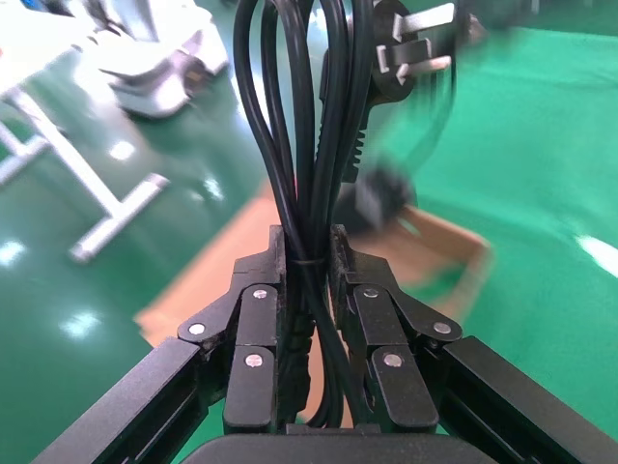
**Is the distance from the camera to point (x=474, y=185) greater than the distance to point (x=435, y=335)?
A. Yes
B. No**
A. Yes

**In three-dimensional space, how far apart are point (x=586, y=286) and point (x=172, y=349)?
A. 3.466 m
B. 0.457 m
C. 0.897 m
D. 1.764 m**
B. 0.457 m

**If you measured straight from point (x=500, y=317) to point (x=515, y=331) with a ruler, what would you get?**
0.018 m

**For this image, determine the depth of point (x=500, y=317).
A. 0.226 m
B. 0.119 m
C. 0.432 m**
C. 0.432 m

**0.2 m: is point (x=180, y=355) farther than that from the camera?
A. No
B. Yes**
A. No

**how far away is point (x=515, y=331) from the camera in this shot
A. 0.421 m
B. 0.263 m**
A. 0.421 m

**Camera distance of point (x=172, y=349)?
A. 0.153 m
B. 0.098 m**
B. 0.098 m

